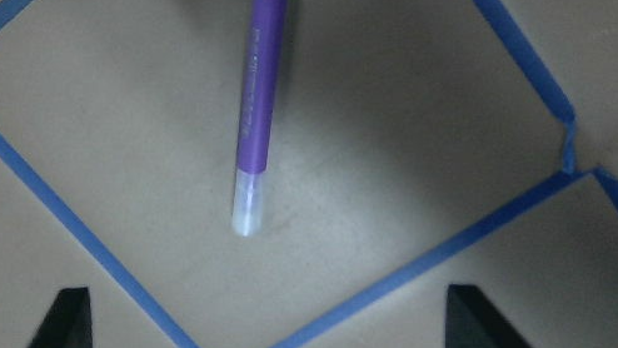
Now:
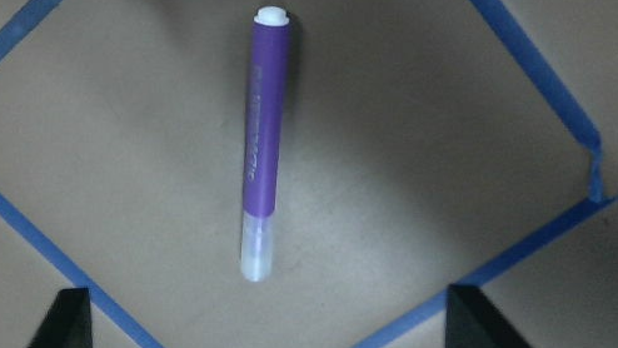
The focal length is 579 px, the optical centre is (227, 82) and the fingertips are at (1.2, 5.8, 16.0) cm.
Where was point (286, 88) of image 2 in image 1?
[282, 53]
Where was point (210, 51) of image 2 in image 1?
[212, 16]
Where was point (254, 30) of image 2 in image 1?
out of view
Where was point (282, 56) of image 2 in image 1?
[279, 21]
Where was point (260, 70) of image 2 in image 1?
[258, 33]
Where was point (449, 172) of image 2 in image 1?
[432, 140]
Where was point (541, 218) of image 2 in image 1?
[517, 188]
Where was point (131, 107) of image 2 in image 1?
[136, 65]
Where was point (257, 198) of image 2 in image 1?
[250, 155]
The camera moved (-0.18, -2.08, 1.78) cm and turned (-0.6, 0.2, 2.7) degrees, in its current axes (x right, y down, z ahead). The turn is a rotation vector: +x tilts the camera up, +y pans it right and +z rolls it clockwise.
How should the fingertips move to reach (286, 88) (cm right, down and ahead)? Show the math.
In image 1: (282, 53)
Lens distortion: small
Corrected for the turn = (282, 53) rotated by (0.6, -0.2, -2.7) degrees = (278, 44)
Disparity in y = 44 - 88 = -44 px
Pixels from centre = 44 - 82 = -38 px
Depth = (focal length * move down - pixels from centre * move ahead) / disparity = (579 * (-2.08) - (-38) * 1.78) / (-44) = (-1204.32 - (-67.64)) / (-44) = -1136.68 / (-44) = 25.8 cm
Right of the camera = (x - centre x) * depth / focal length = (286 - 227) * 25.8 / 579 = 2.6 cm
Down from the camera = (y - centre y) * depth / focal length = (88 - 82) * 25.8 / 579 = 0.3 cm
Offset = (right, down, depth) - fingertips = (2.6, 0.3, 25.8) - (1.2, 5.8, 16.0) = (1.4, -5.5, 9.8) cm
Would closing now pinch that exact spot? no
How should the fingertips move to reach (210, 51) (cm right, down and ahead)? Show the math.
In image 1: (212, 16)
Lens distortion: small
Corrected for the turn = (212, 16) rotated by (0.6, -0.2, -2.7) degrees = (207, 11)
Disparity in y = 11 - 51 = -40 px
Pixels from centre = 11 - 82 = -71 px
Depth = (focal length * move down - pixels from centre * move ahead) / disparity = (579 * (-2.08) - (-71) * 1.78) / (-40) = (-1204.32 - (-126.38)) / (-40) = -1077.94 / (-40) = 26.9 cm
Right of the camera = (x - centre x) * depth / focal length = (210 - 227) * 26.9 / 579 = -0.8 cm
Down from the camera = (y - centre y) * depth / focal length = (51 - 82) * 26.9 / 579 = -1.4 cm
Offset = (right, down, depth) - fingertips = (-0.8, -1.4, 26.9) - (1.2, 5.8, 16.0) = (-2.0, -7.2, 10.9) cm
Would closing now pinch that exact spot? no
